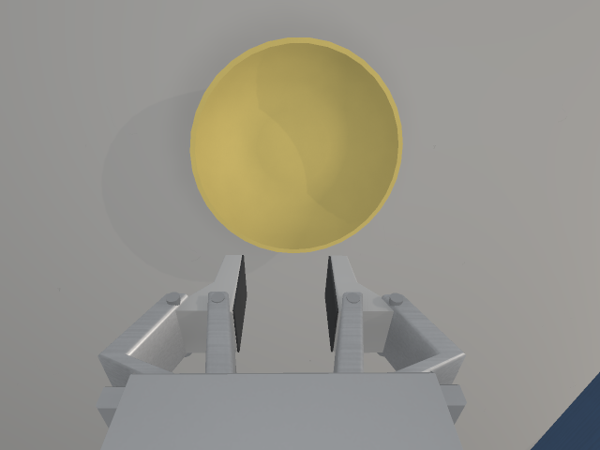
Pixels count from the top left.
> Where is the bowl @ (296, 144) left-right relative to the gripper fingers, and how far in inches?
Right 0.3 inches
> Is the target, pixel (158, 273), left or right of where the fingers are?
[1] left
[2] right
[1] left
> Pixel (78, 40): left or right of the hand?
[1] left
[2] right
[1] left
